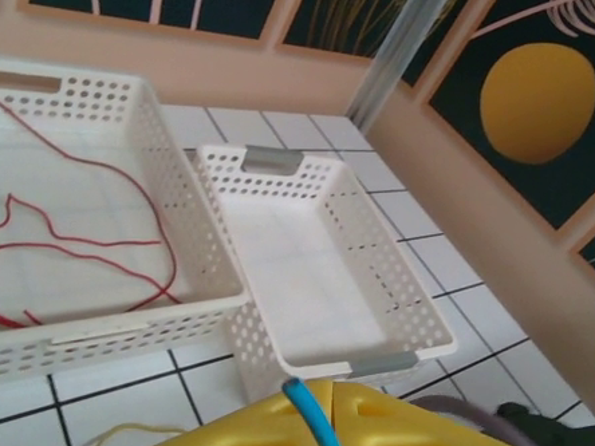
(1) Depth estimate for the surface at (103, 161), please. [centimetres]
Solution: 61.8 centimetres
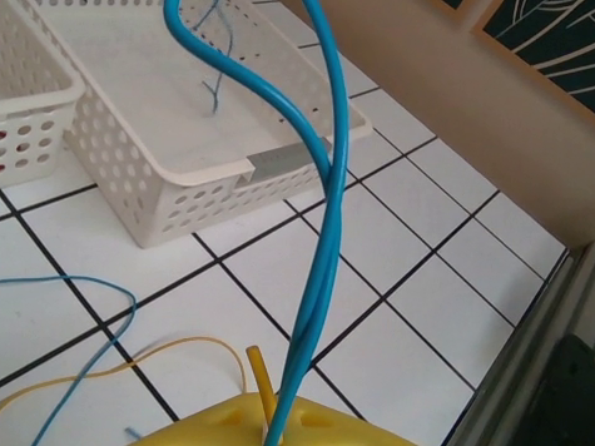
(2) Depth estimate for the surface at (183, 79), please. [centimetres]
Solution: 48.7 centimetres
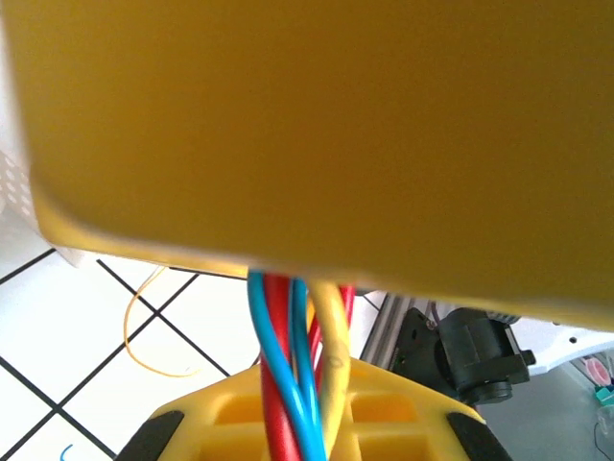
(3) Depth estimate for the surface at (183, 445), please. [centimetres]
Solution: 5.6 centimetres
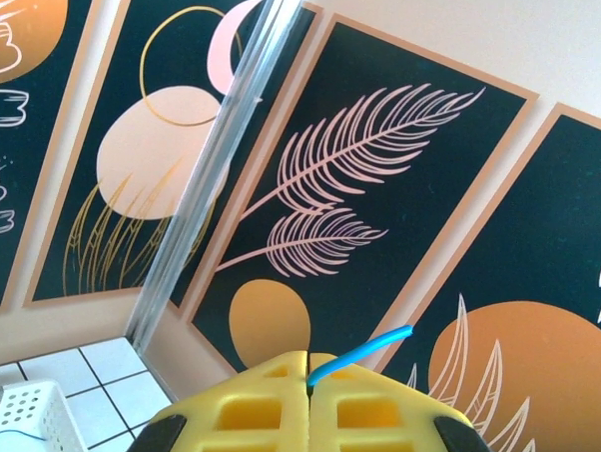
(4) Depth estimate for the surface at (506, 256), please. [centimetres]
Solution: 48.6 centimetres
